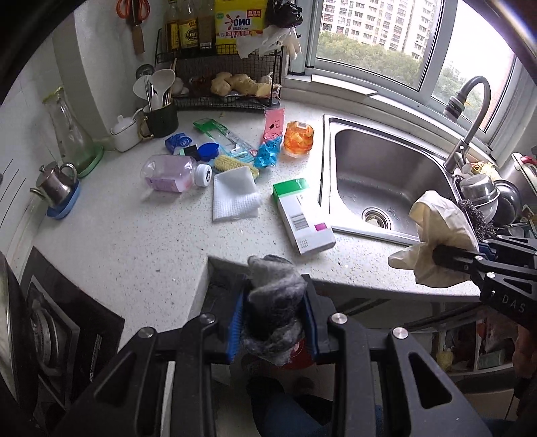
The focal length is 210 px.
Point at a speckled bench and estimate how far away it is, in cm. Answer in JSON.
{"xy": [134, 242], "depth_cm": 28.1}
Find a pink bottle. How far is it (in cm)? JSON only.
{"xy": [169, 175], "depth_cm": 30.6}
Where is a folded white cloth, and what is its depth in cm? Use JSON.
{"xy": [235, 195], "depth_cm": 33.1}
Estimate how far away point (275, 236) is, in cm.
30.2
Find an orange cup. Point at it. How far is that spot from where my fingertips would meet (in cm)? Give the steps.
Where the fingertips would meet: at (269, 278), depth ≈ 13.1 cm
Orange cup: at (298, 138), depth ≈ 37.1 cm
Ahead = object depth − fingertip depth = 37.1 − 13.1 = 24.0 cm
Right of the fingertips ≈ 5.4 cm
Down from the fingertips ≈ -20.4 cm
Total distance = √(ahead² + right² + down²) = √(24.0² + 5.4² + (-20.4)²) = 32.0 cm
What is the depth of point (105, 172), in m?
0.37
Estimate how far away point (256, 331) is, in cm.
9.8
